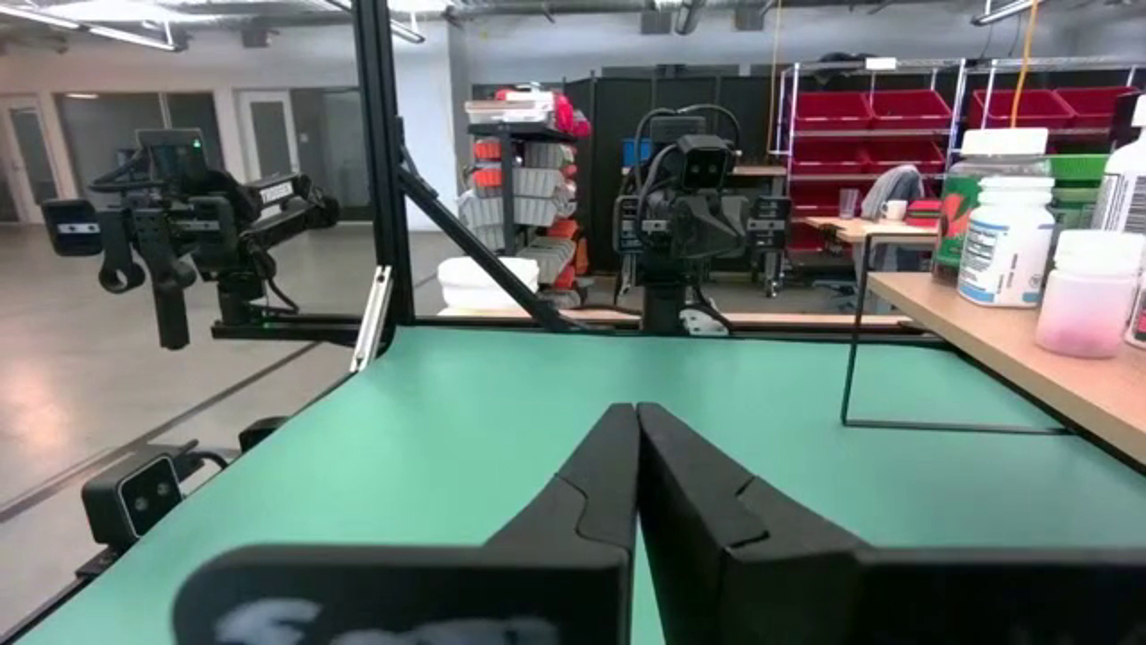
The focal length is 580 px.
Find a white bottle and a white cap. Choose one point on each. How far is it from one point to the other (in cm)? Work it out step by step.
White bottle: at (1012, 221), depth ~ 36.4 cm
White cap: at (1016, 142), depth ~ 40.1 cm
Difference across the image ~ 6.9 cm
Depth difference = 40.1 - 36.4 = 3.7 cm
Total distance = sqrt(difference across the image**2 + depth difference**2) = sqrt(6.9**2 + 3.7**2) = 7.8 cm
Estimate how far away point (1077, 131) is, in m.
3.686
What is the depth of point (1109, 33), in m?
4.105
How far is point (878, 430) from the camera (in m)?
0.525
